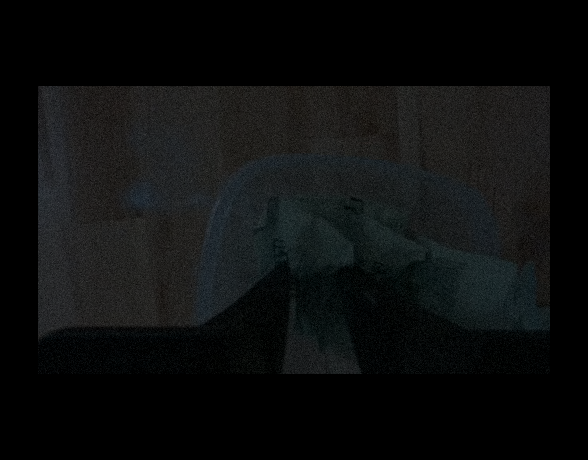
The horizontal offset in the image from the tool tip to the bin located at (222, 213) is 4.8 cm left.
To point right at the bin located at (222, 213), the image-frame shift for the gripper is up.
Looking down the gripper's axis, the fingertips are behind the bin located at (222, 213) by 3.0 cm.
